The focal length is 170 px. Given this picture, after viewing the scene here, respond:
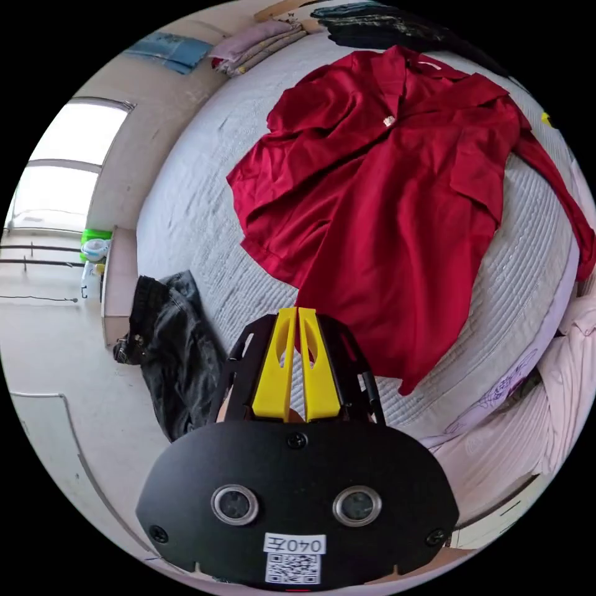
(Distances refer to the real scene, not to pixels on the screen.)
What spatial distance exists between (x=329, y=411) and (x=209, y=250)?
1.397 feet

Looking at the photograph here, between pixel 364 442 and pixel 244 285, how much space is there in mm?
298

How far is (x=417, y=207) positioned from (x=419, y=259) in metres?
0.064

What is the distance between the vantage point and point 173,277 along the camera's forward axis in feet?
1.333

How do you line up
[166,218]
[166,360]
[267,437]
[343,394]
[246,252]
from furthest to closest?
[166,218] > [166,360] > [246,252] > [343,394] > [267,437]

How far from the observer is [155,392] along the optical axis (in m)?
0.357

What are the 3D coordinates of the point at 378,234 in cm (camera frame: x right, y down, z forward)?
(8.2, -7.3, 17.0)

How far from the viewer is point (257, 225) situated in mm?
270

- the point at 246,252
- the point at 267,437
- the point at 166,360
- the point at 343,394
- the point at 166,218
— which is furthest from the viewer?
the point at 166,218

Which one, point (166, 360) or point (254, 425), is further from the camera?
point (166, 360)

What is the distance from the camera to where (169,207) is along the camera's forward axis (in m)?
0.605

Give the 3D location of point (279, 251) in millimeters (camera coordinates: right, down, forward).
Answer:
(-34, -77, 252)

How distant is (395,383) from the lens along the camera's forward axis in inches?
7.00

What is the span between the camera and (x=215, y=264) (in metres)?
0.357

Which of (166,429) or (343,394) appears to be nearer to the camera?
(343,394)

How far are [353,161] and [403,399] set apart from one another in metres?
0.314

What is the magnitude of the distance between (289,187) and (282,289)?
0.157 metres

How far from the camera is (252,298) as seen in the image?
0.951 ft

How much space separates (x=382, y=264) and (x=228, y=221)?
32.6 centimetres

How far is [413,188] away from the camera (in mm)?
156

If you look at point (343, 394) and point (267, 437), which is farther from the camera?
point (343, 394)

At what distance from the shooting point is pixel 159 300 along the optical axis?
0.385 meters

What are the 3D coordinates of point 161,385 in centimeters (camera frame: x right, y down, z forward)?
(-38.3, 22.5, 35.7)
